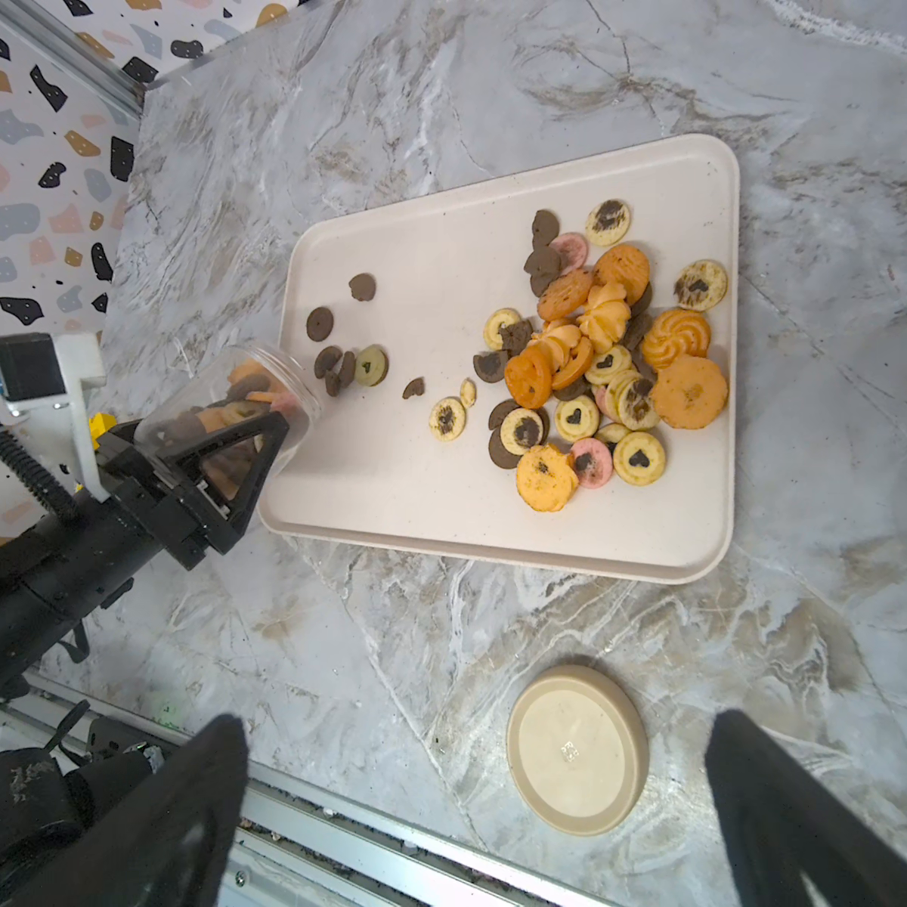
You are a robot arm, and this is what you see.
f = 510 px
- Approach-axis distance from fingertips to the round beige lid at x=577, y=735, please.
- 132mm ahead.
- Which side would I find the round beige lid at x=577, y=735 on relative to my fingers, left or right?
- right
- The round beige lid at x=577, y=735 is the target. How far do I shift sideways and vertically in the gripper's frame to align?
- Move 55mm to the right and 181mm down.
